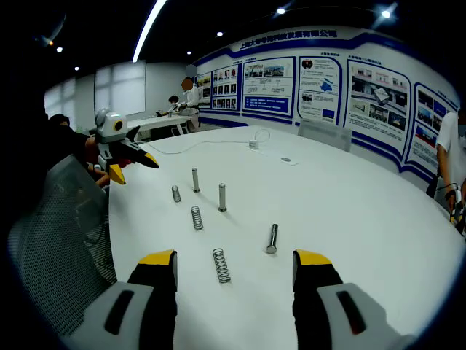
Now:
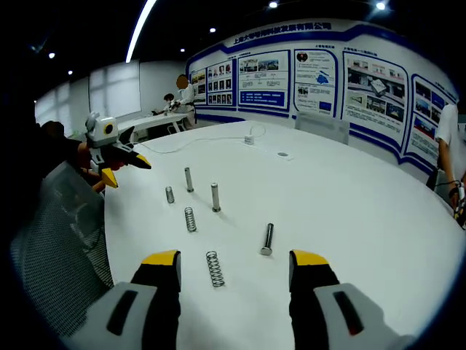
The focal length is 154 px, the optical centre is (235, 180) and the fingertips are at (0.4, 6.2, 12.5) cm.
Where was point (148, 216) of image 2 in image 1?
[154, 214]
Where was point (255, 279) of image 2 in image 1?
[259, 277]
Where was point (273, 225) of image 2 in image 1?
[277, 225]
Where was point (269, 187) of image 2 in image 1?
[273, 190]
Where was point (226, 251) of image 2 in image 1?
[231, 248]
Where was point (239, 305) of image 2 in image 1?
[244, 301]
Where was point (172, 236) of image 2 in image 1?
[176, 234]
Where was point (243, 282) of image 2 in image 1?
[248, 280]
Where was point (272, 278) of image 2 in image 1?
[276, 277]
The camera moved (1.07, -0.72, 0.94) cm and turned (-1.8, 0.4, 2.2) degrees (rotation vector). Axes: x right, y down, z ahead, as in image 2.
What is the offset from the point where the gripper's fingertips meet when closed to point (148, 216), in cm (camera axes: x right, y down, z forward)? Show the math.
In image 1: (154, 214)
Lens distortion: too large to triangulate
Estimated depth ~ 26.8 cm
Right of the camera ~ -17.5 cm
Down from the camera ~ 7.4 cm
Offset = (right, down, depth) - fingertips = (-17.5, 7.4, 26.8) - (0.4, 6.2, 12.5) = (-17.9, 1.2, 14.3) cm
Is that point where the fingertips would close? no
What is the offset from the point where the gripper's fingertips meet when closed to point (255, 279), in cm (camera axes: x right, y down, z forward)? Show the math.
In image 1: (259, 277)
Lens distortion: too large to triangulate
Estimated depth ~ 17.1 cm
Right of the camera ~ 2.5 cm
Down from the camera ~ 13.1 cm
Offset = (right, down, depth) - fingertips = (2.5, 13.1, 17.1) - (0.4, 6.2, 12.5) = (2.1, 6.9, 4.6) cm
Is that point where the fingertips would close? no
